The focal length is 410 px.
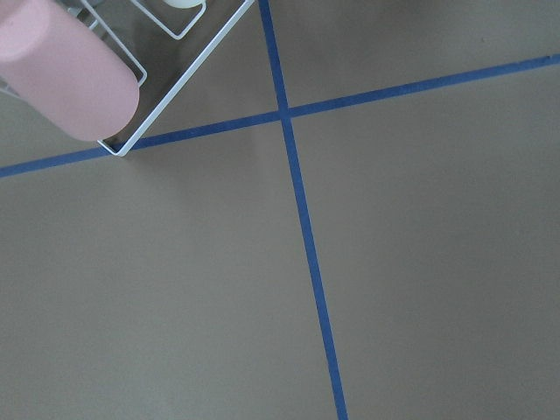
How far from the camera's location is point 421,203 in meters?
0.404

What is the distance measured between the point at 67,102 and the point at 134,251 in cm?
16.9

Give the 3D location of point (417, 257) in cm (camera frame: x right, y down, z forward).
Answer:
(13.7, 4.5, 40.5)

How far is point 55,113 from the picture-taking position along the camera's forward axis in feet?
0.982

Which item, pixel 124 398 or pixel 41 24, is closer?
pixel 41 24

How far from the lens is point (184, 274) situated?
1.352 ft

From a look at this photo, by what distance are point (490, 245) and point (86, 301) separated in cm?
41.1

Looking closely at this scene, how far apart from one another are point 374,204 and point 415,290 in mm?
95

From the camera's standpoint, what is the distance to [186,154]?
0.409 m

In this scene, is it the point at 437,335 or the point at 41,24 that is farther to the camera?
the point at 437,335

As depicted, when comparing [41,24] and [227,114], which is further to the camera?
[227,114]

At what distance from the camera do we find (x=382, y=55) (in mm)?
402

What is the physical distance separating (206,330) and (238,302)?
1.72 inches

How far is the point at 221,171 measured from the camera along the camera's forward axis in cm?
40.9

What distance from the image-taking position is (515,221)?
0.402 meters

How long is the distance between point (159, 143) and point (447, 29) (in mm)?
307

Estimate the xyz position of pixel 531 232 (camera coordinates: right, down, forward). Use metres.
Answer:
(0.248, 0.020, 0.401)

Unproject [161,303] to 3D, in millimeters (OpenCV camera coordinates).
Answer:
(-121, 92, 413)

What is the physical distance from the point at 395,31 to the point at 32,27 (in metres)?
0.313

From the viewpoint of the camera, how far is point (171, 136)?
0.409 metres

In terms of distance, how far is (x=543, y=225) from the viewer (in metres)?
0.401
